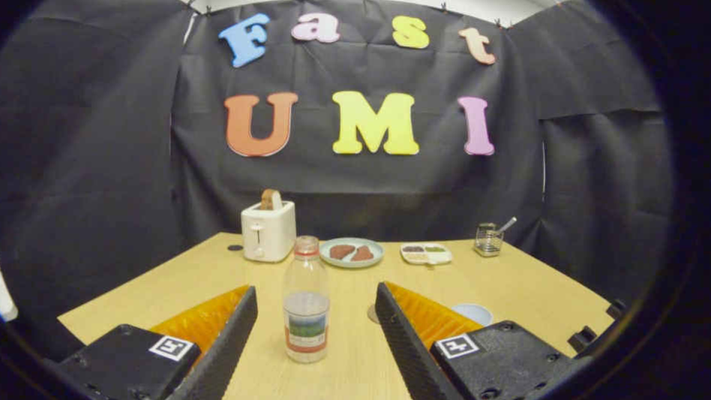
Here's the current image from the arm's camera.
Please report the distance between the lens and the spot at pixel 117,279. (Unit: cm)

The camera is 52.4 centimetres from the spot at pixel 117,279.

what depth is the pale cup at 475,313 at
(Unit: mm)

286 millimetres or so.

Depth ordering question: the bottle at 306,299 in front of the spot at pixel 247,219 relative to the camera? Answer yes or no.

Yes

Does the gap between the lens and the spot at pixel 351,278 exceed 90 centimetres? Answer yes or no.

No

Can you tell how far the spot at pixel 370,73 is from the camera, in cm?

95.4 centimetres from the camera.

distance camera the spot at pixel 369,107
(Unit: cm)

95.3 centimetres.

